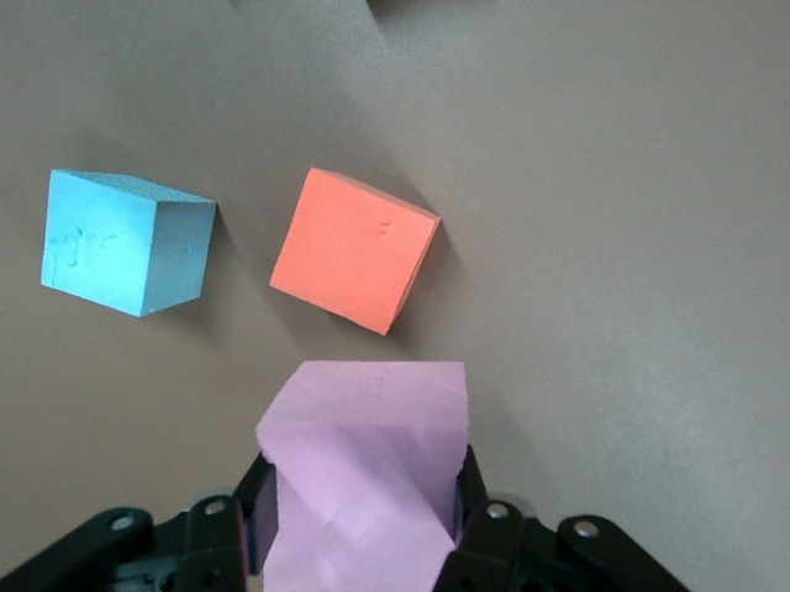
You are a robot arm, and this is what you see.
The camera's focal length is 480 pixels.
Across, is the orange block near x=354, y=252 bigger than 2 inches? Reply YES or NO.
YES.
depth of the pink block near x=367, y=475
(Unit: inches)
Roughly 5.4 inches.
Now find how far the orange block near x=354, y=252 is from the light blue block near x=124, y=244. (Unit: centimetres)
Roughly 12.0 centimetres.
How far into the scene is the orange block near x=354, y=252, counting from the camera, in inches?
Roughly 8.7 inches.
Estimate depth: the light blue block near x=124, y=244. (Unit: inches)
Roughly 9.4 inches.
